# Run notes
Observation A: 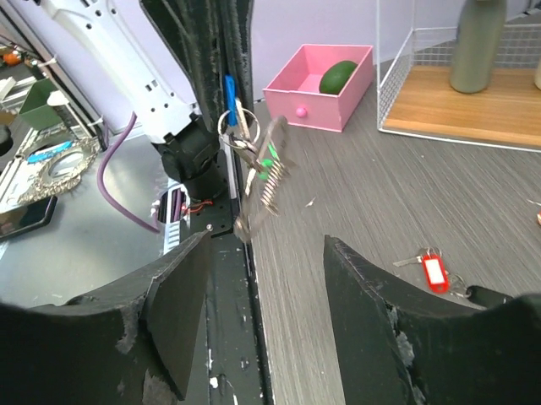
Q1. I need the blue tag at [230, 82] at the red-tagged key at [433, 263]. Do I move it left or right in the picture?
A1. Right

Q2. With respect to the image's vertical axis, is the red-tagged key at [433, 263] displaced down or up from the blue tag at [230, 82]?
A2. Down

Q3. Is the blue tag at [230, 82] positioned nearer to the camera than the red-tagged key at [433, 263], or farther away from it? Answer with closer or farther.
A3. Closer

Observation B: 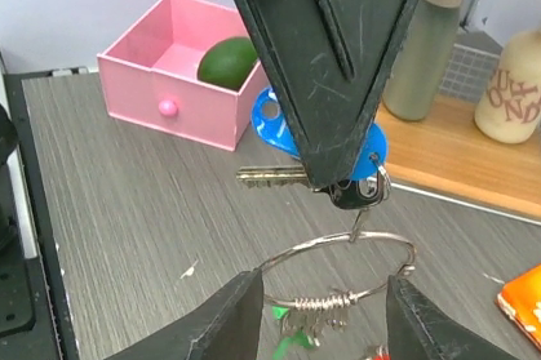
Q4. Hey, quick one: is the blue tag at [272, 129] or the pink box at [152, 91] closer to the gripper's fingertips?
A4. The blue tag

